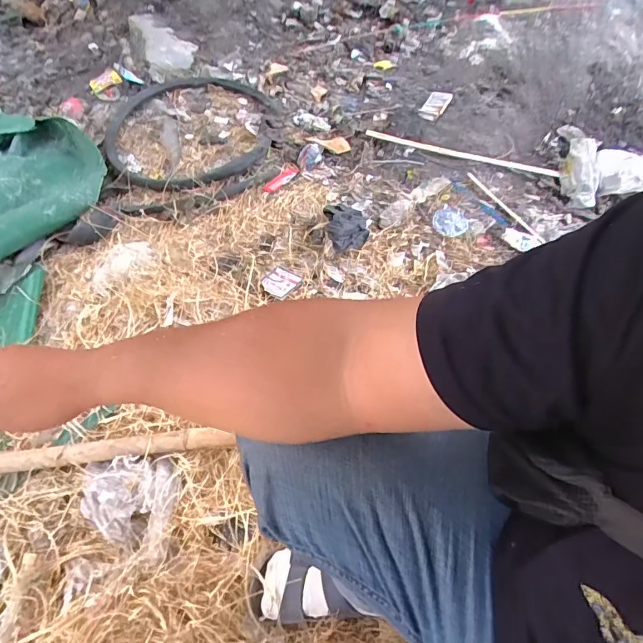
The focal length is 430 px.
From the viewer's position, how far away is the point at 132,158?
1.266m

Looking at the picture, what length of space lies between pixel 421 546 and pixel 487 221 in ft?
3.079

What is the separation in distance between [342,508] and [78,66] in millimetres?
1902

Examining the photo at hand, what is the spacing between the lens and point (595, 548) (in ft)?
0.814

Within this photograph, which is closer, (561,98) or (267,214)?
(267,214)

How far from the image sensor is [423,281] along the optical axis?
38.97 inches

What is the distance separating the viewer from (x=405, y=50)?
1776 millimetres

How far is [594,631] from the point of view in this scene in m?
0.250

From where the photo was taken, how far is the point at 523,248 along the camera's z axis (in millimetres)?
1070

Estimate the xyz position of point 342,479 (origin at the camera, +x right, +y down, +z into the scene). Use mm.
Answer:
(18, 134, 367)

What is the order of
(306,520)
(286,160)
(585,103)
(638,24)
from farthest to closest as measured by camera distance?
(638,24) > (585,103) > (286,160) > (306,520)

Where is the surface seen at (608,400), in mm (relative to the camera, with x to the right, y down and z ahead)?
(151, 41, 228)

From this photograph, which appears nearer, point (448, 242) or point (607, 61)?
point (448, 242)

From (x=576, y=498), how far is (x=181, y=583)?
59.5cm

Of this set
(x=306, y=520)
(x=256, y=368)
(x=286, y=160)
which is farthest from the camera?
(x=286, y=160)

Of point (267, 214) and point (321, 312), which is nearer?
point (321, 312)

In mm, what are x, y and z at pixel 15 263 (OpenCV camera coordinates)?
(-748, -141, 1060)

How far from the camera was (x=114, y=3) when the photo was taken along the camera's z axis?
2.040 metres

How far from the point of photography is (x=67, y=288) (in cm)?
94.5

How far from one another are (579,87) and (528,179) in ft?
1.901

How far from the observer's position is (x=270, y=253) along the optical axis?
1016 millimetres

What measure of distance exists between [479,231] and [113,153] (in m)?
1.054

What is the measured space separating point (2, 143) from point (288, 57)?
1.101 meters
